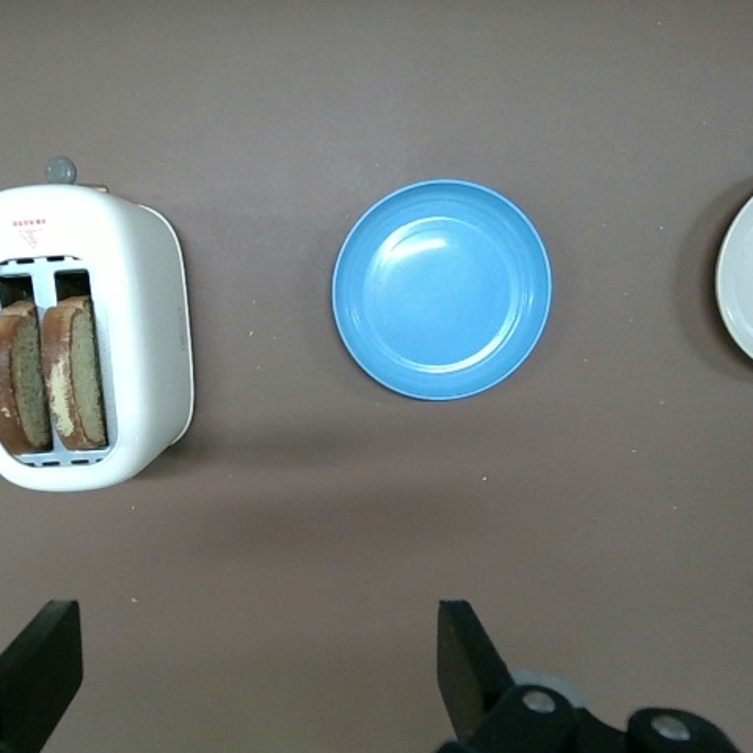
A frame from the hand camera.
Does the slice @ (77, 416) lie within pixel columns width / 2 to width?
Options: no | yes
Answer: no
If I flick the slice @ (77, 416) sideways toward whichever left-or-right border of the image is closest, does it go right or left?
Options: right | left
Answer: left
